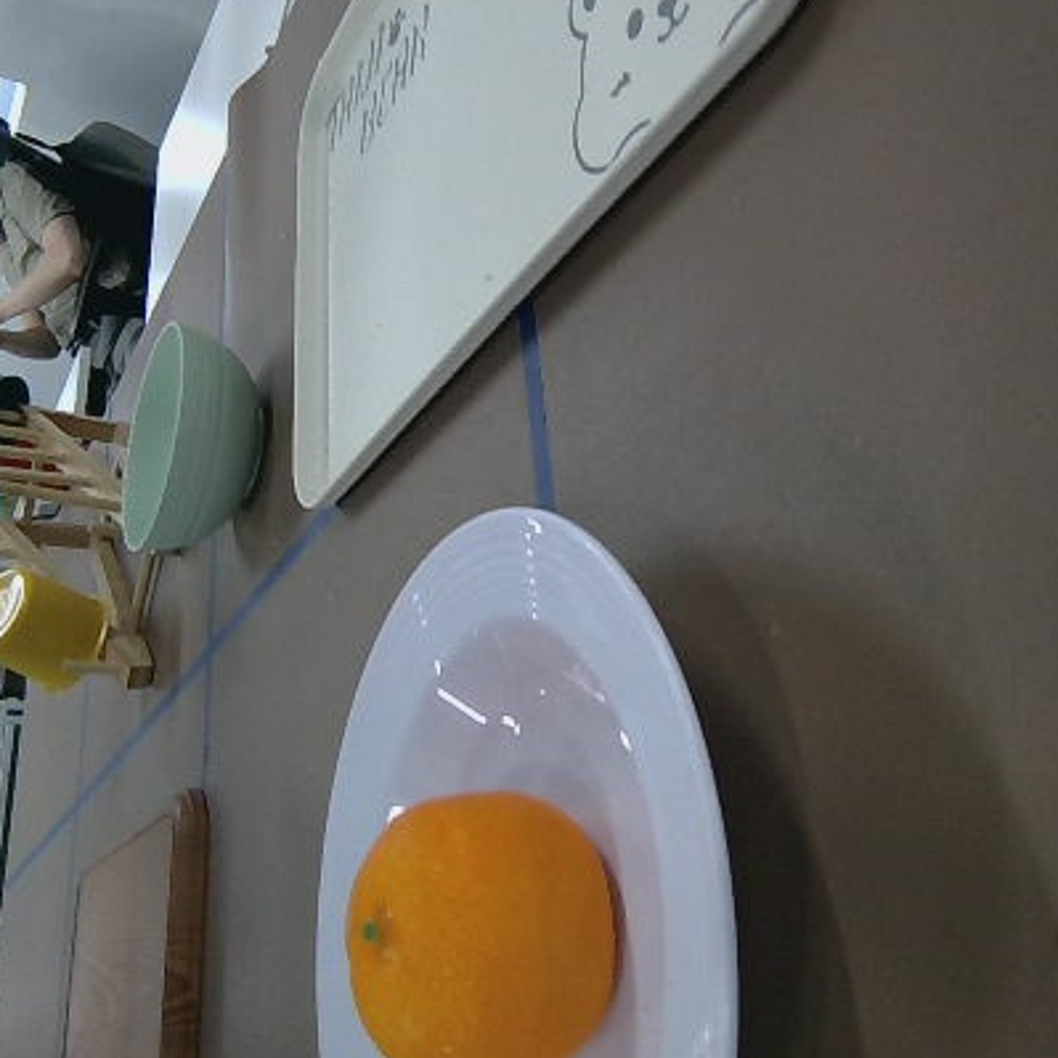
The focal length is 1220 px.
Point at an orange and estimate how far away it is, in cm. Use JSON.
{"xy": [481, 902], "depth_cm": 29.2}
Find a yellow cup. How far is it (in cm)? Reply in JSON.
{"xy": [33, 624], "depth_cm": 84.8}
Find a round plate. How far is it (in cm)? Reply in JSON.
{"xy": [523, 669], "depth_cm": 34.5}
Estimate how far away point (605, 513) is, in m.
0.359
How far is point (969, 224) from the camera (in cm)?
25.2
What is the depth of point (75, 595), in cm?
87.8
